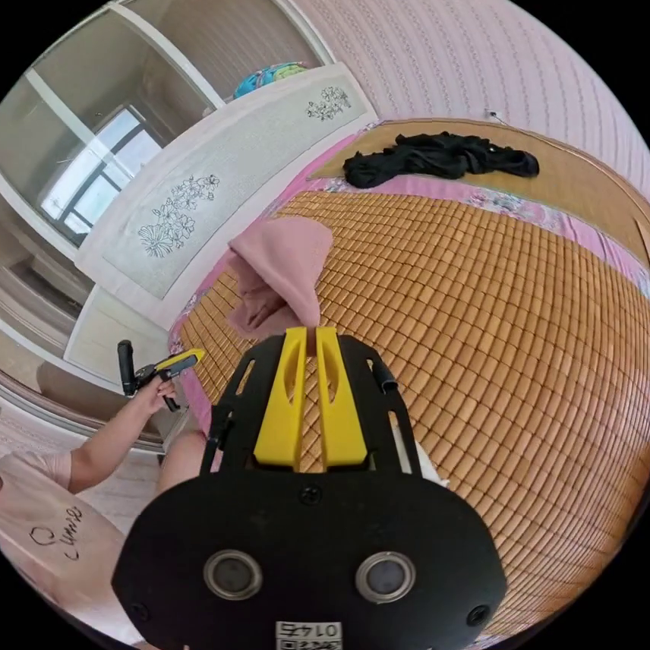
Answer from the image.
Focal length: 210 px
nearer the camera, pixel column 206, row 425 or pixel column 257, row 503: pixel column 257, row 503
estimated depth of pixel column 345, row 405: 74 millimetres
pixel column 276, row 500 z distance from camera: 41 millimetres
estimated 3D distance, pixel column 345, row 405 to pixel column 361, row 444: 16 millimetres
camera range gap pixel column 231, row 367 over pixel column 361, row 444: 446 millimetres
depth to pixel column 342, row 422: 68 millimetres
